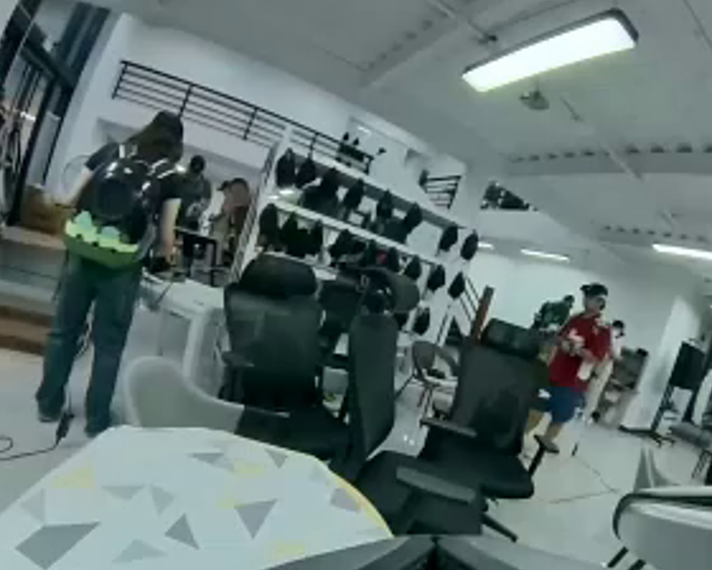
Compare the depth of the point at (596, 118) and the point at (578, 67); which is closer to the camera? The point at (578, 67).
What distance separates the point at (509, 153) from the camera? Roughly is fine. 13 feet.
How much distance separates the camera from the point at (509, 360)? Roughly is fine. 6 feet.
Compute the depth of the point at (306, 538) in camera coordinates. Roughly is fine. 2 feet.
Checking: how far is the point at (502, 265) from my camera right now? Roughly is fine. 17 feet.
